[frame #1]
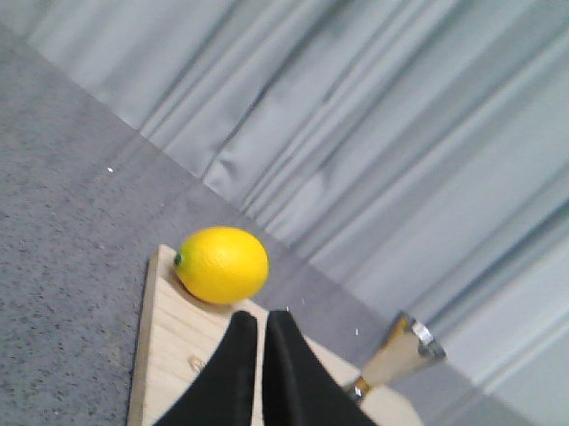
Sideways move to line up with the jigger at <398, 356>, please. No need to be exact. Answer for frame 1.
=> Right by 4 inches
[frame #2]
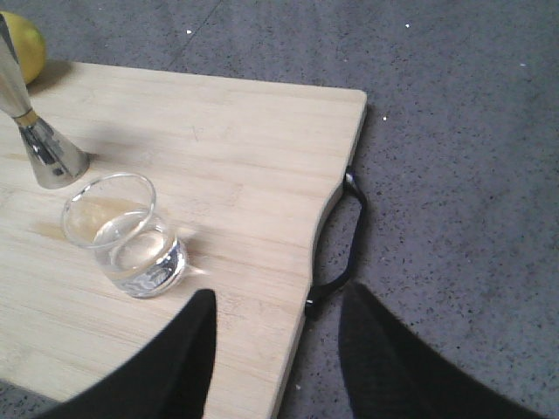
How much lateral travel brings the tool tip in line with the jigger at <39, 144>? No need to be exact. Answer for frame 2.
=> Left by 6 inches
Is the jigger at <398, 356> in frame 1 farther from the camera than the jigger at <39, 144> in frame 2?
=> Yes
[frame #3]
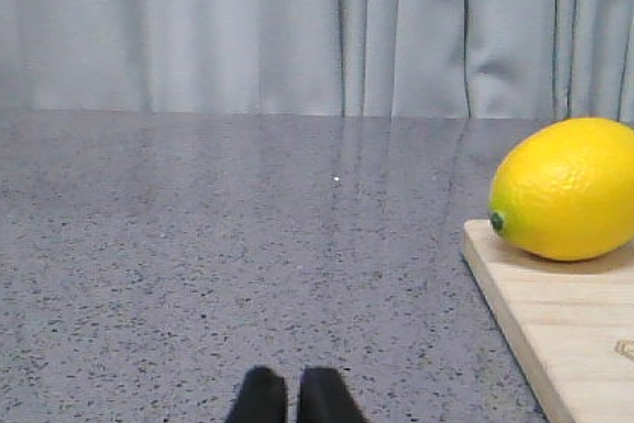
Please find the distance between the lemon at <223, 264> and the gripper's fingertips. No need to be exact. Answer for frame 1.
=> About 10 inches
